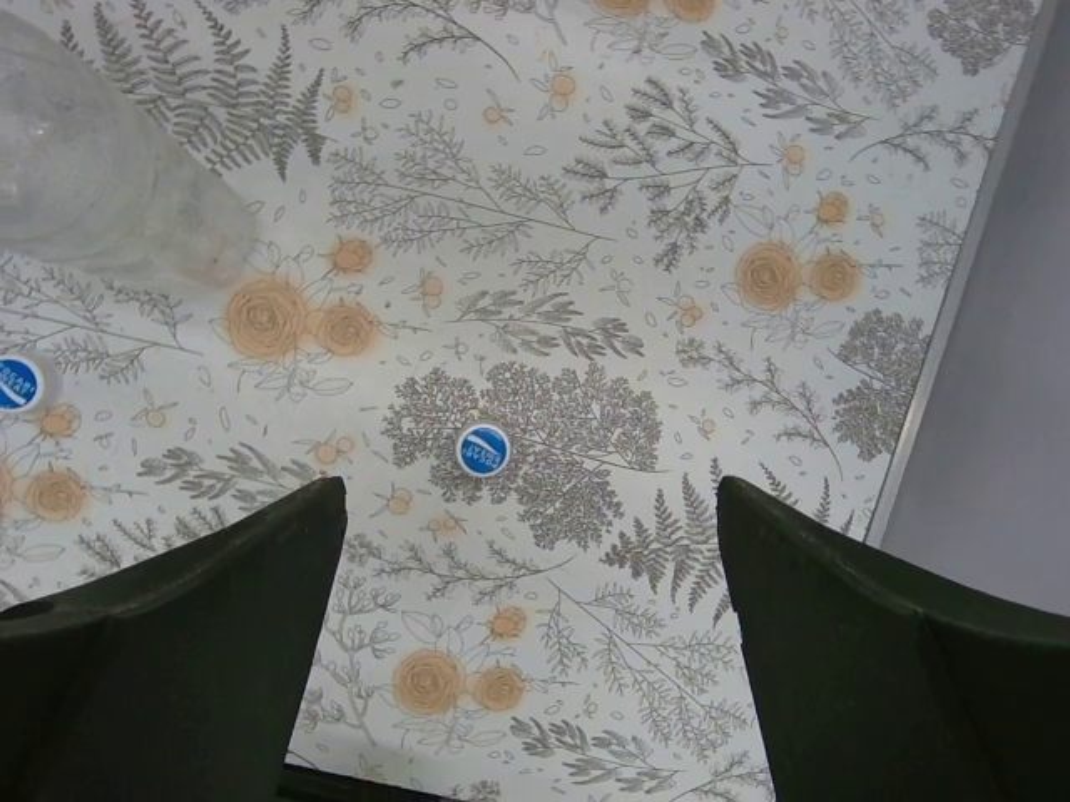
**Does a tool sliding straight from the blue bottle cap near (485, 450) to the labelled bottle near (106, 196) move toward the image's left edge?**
Yes

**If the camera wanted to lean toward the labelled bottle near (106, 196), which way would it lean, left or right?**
Left

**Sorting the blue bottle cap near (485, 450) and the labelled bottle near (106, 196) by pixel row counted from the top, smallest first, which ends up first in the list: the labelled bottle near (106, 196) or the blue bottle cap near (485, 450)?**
The labelled bottle

